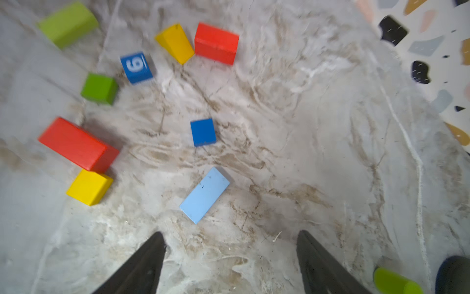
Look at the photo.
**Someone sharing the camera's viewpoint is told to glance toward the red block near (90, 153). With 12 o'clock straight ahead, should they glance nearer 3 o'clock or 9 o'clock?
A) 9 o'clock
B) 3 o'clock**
A)

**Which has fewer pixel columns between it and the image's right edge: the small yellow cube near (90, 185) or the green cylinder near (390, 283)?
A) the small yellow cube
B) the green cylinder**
B)

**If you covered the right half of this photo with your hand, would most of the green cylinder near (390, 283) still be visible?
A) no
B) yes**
A)

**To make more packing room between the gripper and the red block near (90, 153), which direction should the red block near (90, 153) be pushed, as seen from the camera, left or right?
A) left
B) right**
A)

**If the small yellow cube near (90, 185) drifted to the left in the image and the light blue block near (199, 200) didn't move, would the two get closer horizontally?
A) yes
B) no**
B)

